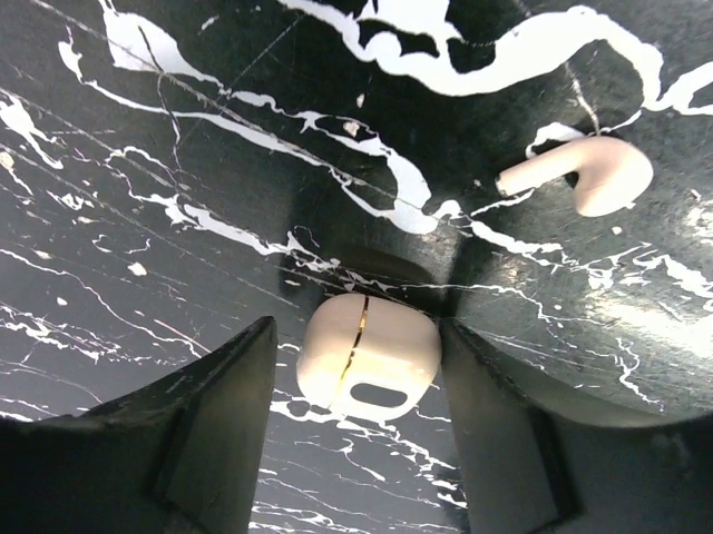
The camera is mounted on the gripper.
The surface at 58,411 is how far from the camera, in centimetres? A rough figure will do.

The surface at 58,411 sits about 25cm away.

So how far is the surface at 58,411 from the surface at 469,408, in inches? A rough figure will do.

About 10in.

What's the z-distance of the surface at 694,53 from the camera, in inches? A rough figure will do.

Close to 3in.

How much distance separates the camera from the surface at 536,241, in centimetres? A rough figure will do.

Depth: 12cm.

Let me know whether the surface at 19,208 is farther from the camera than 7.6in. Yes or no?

No

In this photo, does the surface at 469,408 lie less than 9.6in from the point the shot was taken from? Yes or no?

Yes

